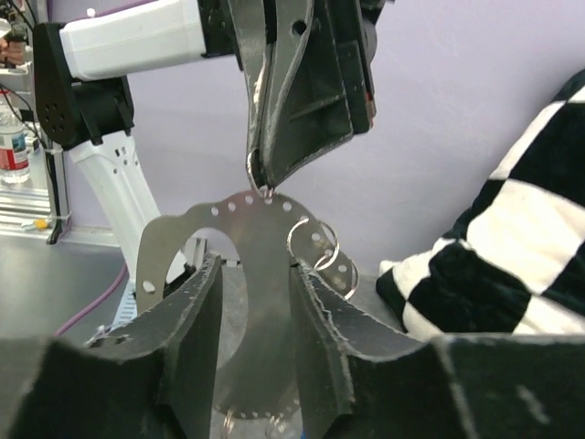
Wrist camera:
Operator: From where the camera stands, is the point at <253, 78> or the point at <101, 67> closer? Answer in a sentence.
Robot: That's the point at <253, 78>.
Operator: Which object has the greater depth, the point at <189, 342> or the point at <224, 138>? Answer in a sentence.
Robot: The point at <224, 138> is more distant.
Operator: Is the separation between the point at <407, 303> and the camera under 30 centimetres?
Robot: no
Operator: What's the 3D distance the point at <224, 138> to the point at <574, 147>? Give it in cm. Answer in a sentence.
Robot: It comes to 55.9 centimetres.
